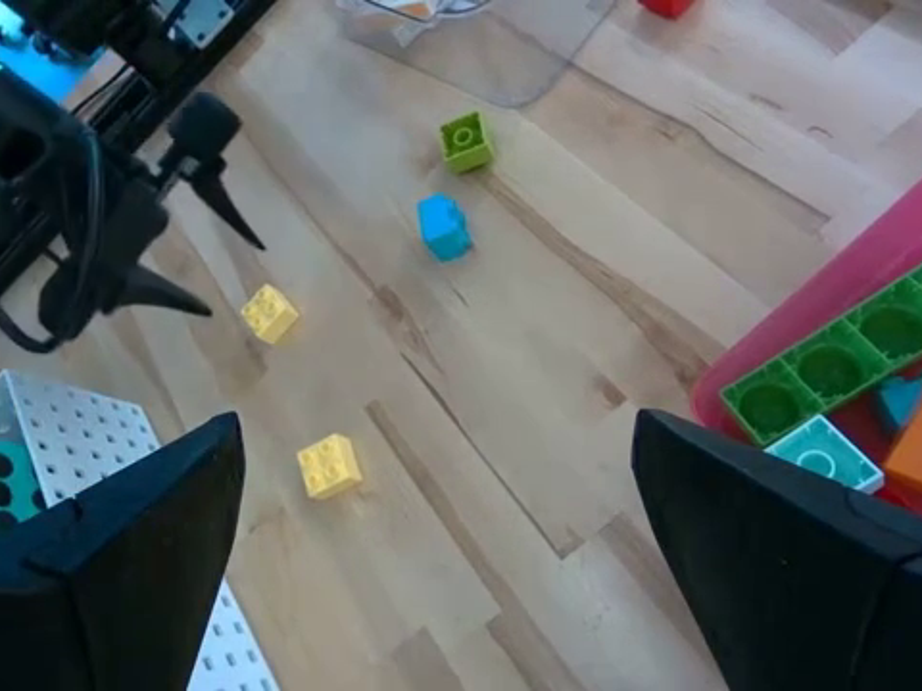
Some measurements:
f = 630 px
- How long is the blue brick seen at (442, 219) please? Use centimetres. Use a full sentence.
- From one end to the other, the blue brick seen at (442, 219) is roughly 4.5 cm.
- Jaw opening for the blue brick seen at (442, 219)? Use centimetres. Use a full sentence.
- The real width of the blue brick seen at (442, 219) is roughly 3.0 cm.
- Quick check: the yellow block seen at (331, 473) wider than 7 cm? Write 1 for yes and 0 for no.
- 0
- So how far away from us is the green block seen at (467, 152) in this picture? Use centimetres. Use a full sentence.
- From the viewpoint of this photo, the green block seen at (467, 152) is 42.9 cm away.
